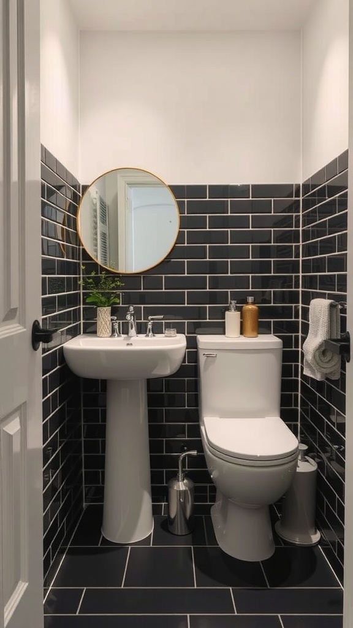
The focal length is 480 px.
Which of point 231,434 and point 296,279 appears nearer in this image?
point 231,434

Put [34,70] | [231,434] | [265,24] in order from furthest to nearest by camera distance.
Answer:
[265,24] > [231,434] > [34,70]

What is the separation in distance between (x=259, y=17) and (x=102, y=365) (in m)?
1.83

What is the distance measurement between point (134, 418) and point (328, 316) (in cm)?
96

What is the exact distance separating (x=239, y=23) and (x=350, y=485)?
223 cm

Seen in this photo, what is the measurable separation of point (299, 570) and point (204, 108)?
2.19 m

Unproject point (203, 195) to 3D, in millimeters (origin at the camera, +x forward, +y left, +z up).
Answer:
(2473, -138, 609)

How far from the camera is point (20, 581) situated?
108 centimetres

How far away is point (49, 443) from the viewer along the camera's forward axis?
186 cm

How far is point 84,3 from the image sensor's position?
2.21 metres

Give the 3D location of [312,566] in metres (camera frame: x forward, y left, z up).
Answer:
(1.98, -0.56, -1.04)

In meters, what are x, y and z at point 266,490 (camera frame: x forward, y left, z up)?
(1.84, -0.34, -0.68)

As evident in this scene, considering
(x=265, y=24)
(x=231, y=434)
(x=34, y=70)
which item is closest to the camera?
(x=34, y=70)

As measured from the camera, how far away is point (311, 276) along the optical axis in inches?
89.3

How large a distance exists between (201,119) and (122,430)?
160cm

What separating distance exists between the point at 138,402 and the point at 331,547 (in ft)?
3.33

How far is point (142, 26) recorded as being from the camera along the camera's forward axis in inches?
94.2

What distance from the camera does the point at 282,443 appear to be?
6.28 ft

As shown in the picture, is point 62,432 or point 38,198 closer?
point 38,198

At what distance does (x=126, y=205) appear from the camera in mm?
2480

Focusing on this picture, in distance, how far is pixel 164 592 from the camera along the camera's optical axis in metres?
1.81

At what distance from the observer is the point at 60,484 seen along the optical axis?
6.71 feet
